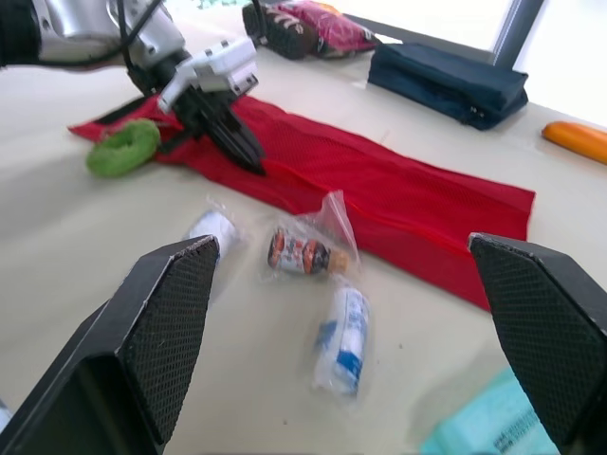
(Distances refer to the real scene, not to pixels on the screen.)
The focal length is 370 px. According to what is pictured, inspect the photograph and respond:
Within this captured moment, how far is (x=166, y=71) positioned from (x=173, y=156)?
81 mm

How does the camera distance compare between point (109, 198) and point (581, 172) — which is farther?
point (581, 172)

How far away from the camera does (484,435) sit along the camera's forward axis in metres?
0.19

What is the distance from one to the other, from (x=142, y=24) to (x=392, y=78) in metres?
0.41

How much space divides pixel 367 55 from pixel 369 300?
60.0cm

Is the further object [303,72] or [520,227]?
[303,72]

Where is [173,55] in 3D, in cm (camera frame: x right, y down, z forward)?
(-12.2, -16.0, 34.0)

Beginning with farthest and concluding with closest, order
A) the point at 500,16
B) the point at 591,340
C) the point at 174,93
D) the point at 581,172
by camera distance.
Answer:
the point at 500,16 > the point at 581,172 > the point at 174,93 > the point at 591,340

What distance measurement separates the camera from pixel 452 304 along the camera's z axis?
282mm

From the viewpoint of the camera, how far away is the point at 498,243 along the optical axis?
89 millimetres

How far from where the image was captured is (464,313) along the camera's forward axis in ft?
0.91

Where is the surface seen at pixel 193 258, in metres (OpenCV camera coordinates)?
(-0.026, 0.007, 0.087)

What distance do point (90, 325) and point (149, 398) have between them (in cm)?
1.6

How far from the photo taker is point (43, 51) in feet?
0.97

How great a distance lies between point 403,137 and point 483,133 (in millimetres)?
137

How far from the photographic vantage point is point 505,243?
87 millimetres

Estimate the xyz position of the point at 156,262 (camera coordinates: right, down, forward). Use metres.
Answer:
(-0.030, 0.007, 0.075)

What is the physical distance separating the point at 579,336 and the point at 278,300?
8.71 inches

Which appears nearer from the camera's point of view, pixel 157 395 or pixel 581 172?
pixel 157 395

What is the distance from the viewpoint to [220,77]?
310 millimetres

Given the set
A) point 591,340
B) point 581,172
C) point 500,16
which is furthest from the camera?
point 500,16

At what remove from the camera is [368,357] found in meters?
0.24

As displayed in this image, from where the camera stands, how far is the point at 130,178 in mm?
357
